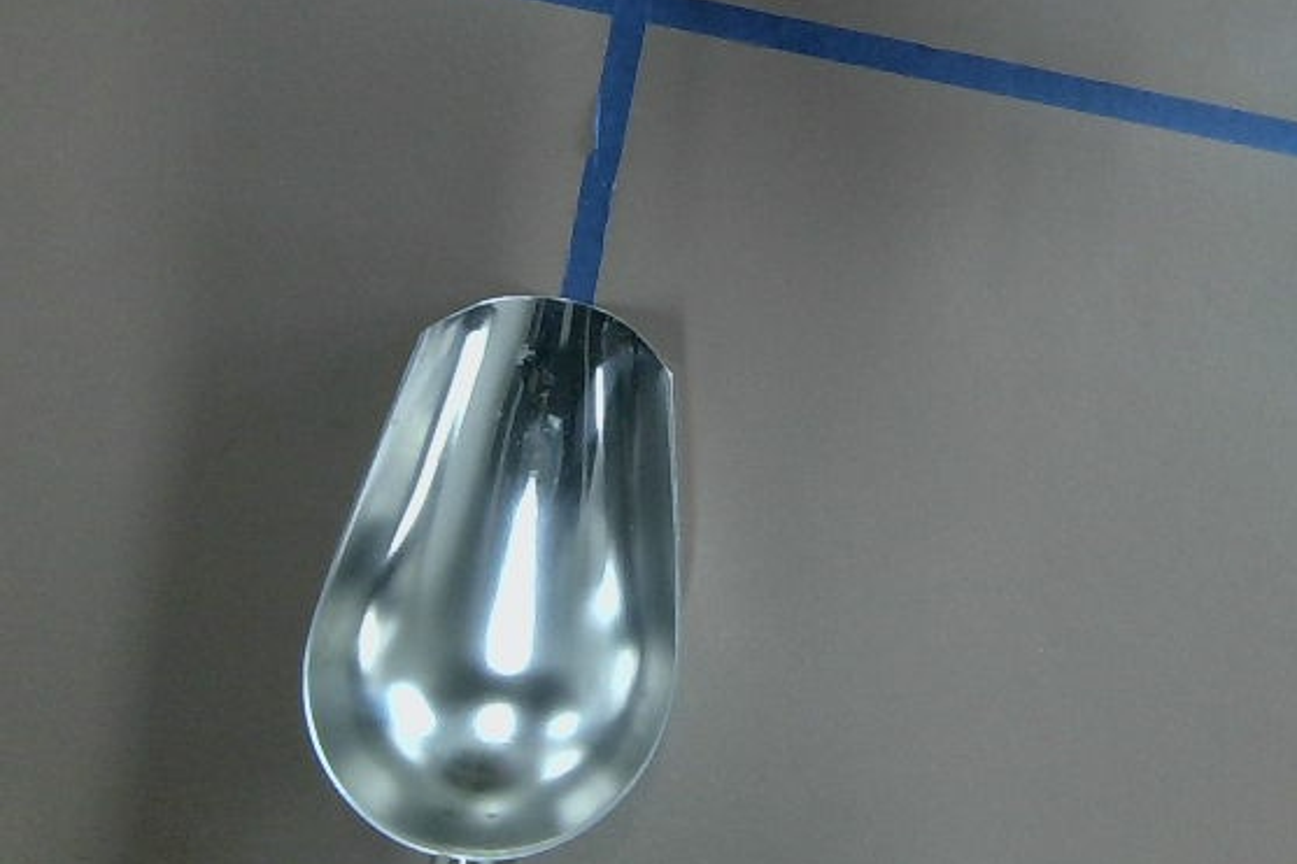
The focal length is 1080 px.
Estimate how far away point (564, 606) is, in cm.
29.6
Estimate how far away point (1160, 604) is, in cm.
33.6
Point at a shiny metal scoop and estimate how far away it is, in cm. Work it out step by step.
Position in the image: (494, 643)
Edges: (342, 537), (677, 621)
Size in the image = sqrt((677 - 342)^2 + (621 - 537)^2) = 345 px
True size: about 9.5 cm
Depth = focal length * true size / size in the image = 1080 * 9.5 / 345 = 29.7 cm
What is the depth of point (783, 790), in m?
0.332
